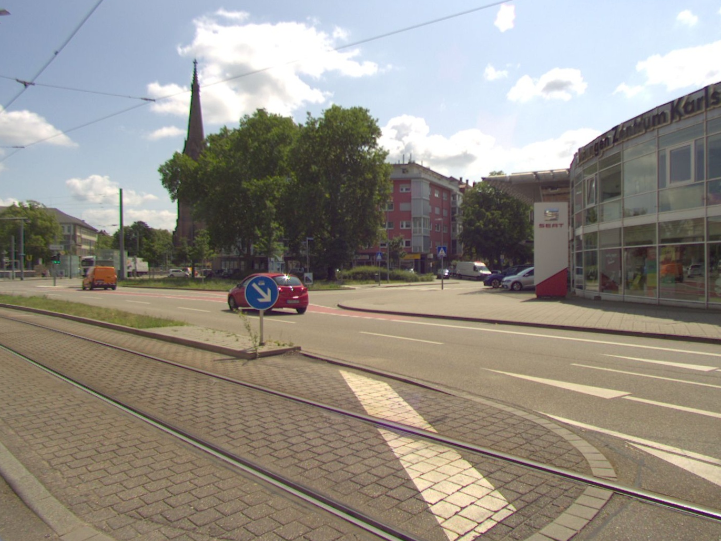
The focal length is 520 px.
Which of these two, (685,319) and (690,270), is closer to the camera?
(685,319)

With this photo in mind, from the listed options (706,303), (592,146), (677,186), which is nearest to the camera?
(706,303)

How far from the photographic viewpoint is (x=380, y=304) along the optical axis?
22778 millimetres

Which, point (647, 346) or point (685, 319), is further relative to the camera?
point (685, 319)

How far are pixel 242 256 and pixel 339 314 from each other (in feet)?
184

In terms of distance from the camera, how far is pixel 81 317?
1539cm

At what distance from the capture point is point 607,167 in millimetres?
23256

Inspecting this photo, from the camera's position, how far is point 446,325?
1413cm

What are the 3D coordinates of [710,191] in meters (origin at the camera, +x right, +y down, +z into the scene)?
(11.43, -2.50, 16.56)

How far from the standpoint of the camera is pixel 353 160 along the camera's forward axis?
2204 inches

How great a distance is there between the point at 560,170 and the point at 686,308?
1760cm

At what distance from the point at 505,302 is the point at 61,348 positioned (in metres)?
16.3

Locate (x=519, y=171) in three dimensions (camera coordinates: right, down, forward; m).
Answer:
(10.68, -6.46, 34.57)

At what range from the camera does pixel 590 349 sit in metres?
9.47

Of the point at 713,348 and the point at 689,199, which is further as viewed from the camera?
the point at 689,199

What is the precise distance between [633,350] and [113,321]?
1259 centimetres

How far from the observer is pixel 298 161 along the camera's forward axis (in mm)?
55519

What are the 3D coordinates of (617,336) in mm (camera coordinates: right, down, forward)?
(5700, 1428, 11424)

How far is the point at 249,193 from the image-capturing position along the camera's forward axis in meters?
55.6

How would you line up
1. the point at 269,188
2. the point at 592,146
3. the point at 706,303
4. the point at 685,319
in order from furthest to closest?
the point at 269,188, the point at 592,146, the point at 706,303, the point at 685,319

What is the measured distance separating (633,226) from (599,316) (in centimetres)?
874

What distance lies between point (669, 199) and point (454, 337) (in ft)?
48.2

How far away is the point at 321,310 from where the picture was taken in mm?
20622
